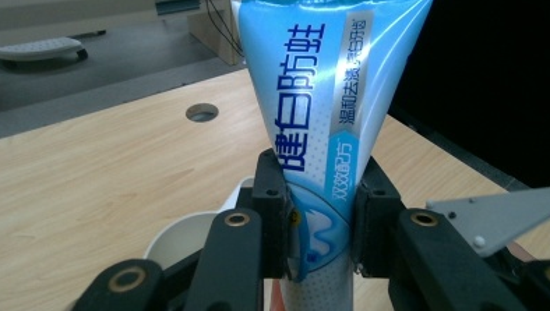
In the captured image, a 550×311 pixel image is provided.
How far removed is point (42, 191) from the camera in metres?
0.35

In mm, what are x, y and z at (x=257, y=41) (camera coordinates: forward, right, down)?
(83, -5, -31)

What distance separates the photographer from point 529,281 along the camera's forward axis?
0.06 m

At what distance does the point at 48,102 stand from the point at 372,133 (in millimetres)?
1819

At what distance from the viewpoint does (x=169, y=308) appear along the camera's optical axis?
6.2 centimetres

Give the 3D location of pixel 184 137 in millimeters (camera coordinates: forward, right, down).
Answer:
(427, -126, -25)

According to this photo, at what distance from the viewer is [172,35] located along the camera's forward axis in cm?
210.4

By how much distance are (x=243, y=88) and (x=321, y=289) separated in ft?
1.55

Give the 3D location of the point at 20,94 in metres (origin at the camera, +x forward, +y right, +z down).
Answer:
(1.519, -1.262, -0.305)

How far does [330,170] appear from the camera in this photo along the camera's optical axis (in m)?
0.08

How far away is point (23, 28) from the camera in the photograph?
3.931ft

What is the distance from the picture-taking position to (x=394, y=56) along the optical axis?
7.7cm

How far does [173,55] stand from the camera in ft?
6.21

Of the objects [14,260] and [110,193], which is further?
[110,193]

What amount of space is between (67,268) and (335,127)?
0.32 metres

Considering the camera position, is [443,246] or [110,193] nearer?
[443,246]

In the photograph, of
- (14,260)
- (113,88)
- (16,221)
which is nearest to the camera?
(14,260)

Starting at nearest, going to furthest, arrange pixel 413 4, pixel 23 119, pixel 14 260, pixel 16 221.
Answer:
pixel 413 4 → pixel 14 260 → pixel 16 221 → pixel 23 119

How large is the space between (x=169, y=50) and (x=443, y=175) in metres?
1.90

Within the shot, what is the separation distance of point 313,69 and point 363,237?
0.151ft

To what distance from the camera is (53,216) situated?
324 millimetres

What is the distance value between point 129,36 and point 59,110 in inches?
33.63
